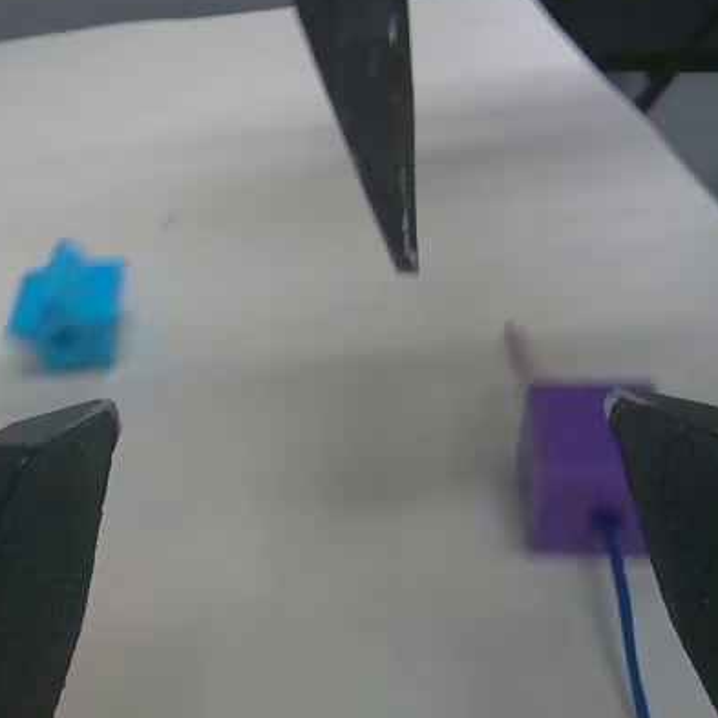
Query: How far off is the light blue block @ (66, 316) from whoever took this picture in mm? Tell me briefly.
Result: Somewhere near 210 millimetres.
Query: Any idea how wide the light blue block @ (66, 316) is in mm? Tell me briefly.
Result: Probably around 34 millimetres.
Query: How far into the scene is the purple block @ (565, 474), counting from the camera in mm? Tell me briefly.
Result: Close to 149 millimetres.
